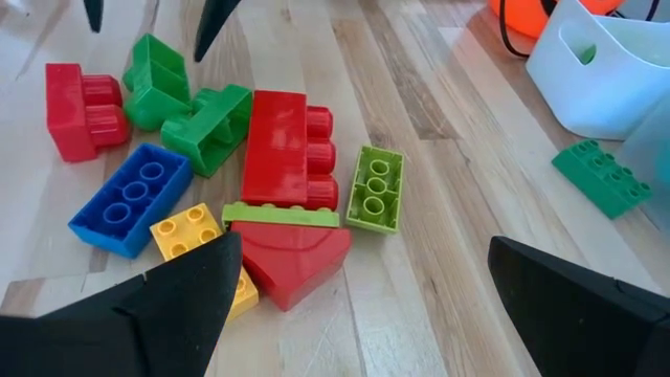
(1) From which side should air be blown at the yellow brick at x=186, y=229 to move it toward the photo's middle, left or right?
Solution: left
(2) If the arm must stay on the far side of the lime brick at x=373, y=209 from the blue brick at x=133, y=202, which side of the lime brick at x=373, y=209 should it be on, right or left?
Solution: right
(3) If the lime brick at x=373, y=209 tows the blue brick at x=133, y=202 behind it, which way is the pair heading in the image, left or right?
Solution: right
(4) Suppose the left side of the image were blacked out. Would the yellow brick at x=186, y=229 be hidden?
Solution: yes
